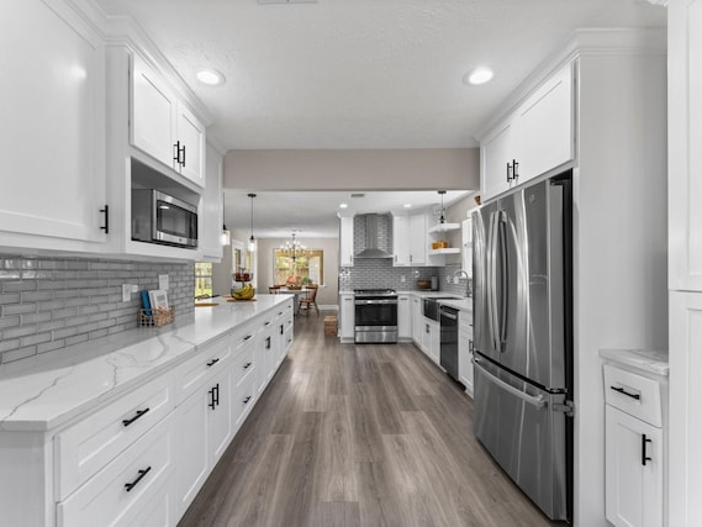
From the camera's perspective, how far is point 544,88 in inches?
79.1

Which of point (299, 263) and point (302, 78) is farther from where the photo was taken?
point (299, 263)

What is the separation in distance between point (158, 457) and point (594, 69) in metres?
2.59

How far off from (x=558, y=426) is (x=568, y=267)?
78 cm

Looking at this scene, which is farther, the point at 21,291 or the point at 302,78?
the point at 302,78

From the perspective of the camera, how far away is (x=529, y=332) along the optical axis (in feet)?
6.30

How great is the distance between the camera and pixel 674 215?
1.39 meters

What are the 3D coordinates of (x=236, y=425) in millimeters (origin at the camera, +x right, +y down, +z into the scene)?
(-802, 1121, 2424)

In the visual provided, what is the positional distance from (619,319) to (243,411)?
2.41 meters

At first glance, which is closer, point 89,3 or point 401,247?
point 89,3

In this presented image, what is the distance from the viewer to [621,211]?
5.82 feet

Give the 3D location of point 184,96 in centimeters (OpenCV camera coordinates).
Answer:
(-103, -102, 213)

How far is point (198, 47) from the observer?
1761 mm

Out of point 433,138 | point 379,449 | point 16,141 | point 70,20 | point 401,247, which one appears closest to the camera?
point 16,141

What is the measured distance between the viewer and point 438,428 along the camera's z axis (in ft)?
9.29

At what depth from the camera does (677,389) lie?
1.34 metres

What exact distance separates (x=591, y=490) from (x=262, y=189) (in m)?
3.06

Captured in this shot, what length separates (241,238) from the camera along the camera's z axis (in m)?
10.4

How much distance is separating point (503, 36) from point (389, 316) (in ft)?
16.0

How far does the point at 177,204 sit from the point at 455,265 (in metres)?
4.79

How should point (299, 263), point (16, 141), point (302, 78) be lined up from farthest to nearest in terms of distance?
point (299, 263)
point (302, 78)
point (16, 141)

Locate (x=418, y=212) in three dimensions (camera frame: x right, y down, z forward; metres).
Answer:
(1.21, -0.92, 6.49)

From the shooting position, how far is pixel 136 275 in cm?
220
